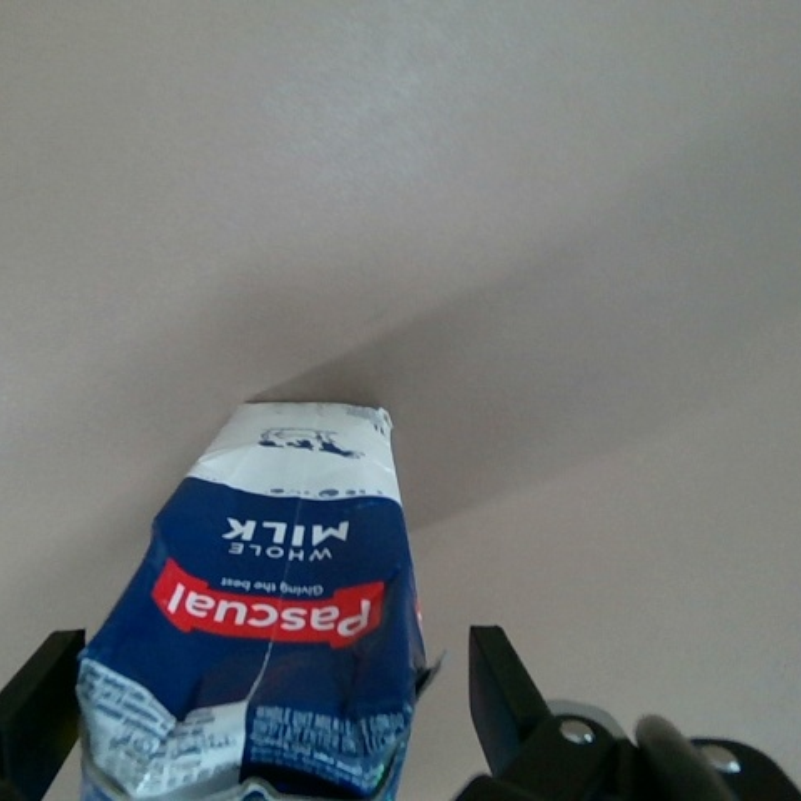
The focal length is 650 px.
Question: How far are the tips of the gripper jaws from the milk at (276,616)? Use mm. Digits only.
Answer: 22

